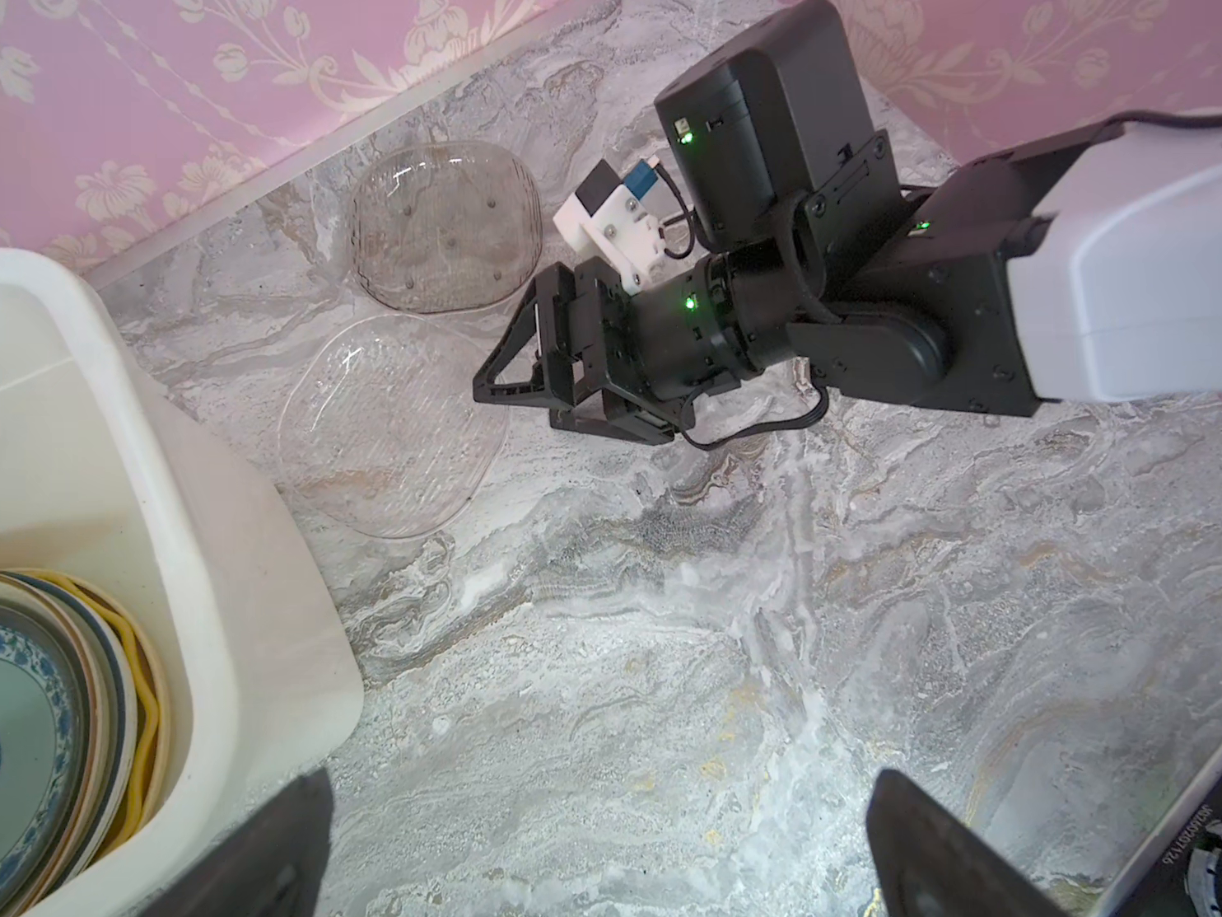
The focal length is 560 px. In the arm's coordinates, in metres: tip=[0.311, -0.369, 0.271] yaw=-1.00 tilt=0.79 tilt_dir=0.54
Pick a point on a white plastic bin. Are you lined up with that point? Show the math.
White plastic bin: at (4, 447)
Going straight down, the gripper lands at: (578, 717)
Gap right in the image ≈ -0.284 m
Gap up in the image ≈ 0.123 m
Image right, in the arm's axes = (cos(yaw), sin(yaw)) = (cos(-1.00), sin(-1.00)) = (0.540, -0.841)
Image up, in the arm's axes = (-sin(yaw), cos(yaw)) = (0.841, 0.540)
Move = gap right × image right + gap up × image up = -0.284 × (0.540, -0.841) + 0.123 × (0.841, 0.540) = (-0.050, 0.305) m
Target = tip + move = (0.311, -0.369) + (-0.050, 0.305) = (0.261, -0.064) m
Distance to move = √((-0.050)² + 0.305²) = 0.309 m
Lined up (within 0.02 m)? 0.309 ≥ 0.02, so no
